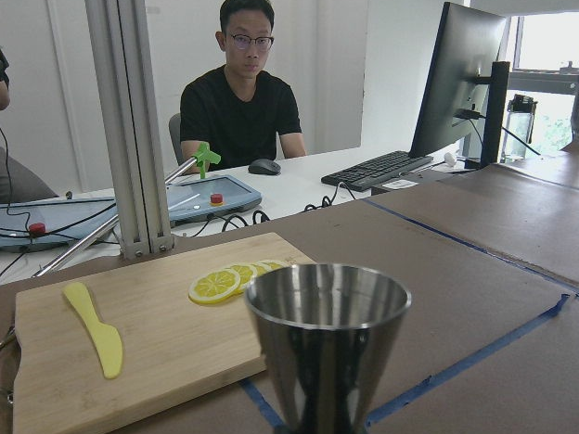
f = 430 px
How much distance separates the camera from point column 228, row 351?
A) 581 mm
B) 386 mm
B) 386 mm
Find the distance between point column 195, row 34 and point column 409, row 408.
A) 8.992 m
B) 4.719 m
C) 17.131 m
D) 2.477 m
D) 2.477 m
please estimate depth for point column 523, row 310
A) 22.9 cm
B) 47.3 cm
B) 47.3 cm
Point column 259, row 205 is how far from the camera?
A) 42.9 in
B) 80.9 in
A) 42.9 in
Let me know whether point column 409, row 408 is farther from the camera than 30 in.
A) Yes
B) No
B) No
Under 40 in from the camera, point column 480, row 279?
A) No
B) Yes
B) Yes
